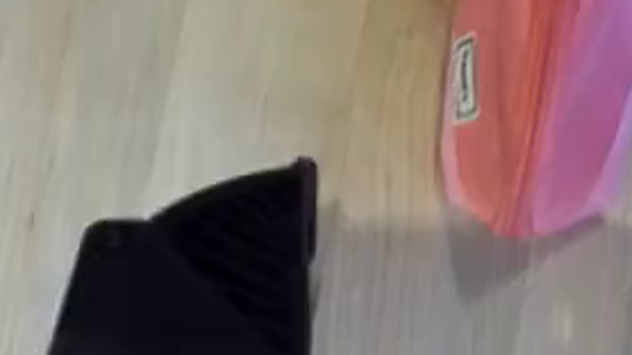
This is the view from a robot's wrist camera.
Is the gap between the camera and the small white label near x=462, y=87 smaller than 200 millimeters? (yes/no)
No.
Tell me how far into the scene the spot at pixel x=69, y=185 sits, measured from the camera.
Approximately 409 millimeters.
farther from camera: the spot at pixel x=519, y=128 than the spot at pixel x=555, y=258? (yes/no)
No.
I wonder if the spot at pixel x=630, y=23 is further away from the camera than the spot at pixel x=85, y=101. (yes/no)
No.
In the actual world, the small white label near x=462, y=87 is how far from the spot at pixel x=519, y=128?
Approximately 38 millimeters.
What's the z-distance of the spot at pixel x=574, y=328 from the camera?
Approximately 373 millimeters.
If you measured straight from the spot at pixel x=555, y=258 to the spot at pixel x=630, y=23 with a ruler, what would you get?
Approximately 111 millimeters.
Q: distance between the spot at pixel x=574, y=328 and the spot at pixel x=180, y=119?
Approximately 209 millimeters.
